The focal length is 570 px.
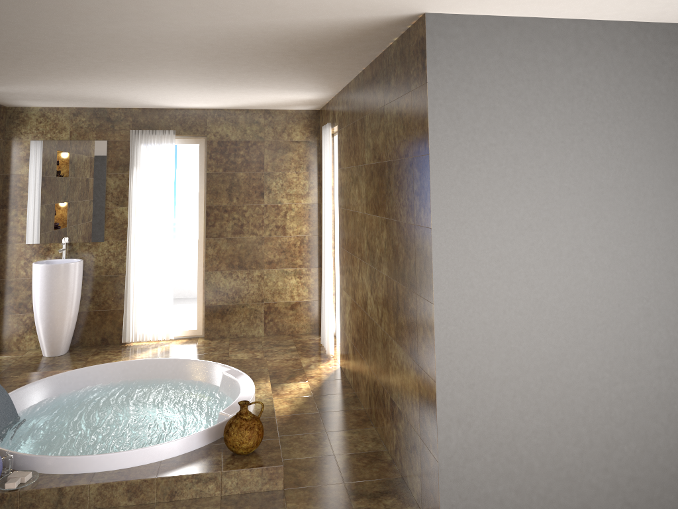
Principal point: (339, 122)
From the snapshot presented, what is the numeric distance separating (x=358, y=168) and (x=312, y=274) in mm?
2418

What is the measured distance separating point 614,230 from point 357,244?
2047 millimetres

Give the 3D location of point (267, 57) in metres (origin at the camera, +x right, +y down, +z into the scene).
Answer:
(-0.48, -0.44, 3.88)

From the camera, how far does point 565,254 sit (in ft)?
9.44

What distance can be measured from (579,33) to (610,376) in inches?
68.6

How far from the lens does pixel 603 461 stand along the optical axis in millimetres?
2796

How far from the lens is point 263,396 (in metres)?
4.14

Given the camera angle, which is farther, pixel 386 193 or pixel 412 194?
pixel 386 193

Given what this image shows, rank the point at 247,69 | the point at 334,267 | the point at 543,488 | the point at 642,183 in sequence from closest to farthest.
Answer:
the point at 543,488
the point at 642,183
the point at 247,69
the point at 334,267

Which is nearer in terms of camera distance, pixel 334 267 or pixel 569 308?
pixel 569 308

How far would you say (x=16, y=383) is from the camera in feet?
14.7

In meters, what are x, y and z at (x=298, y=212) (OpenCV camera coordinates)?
(-0.45, 1.01, 6.46)

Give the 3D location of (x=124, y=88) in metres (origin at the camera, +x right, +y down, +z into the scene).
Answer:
(-1.88, -0.30, 5.02)

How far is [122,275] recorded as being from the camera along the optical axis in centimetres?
607

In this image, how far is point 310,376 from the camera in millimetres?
4939

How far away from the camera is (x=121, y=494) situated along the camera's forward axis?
297cm

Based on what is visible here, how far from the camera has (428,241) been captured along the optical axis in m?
2.82

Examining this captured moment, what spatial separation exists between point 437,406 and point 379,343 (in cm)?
110

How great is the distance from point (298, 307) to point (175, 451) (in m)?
3.15

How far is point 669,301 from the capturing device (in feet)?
9.66

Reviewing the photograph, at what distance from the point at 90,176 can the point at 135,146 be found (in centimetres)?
55

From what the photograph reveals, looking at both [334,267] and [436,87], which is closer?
[436,87]

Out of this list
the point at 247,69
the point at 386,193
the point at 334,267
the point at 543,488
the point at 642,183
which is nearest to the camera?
the point at 543,488
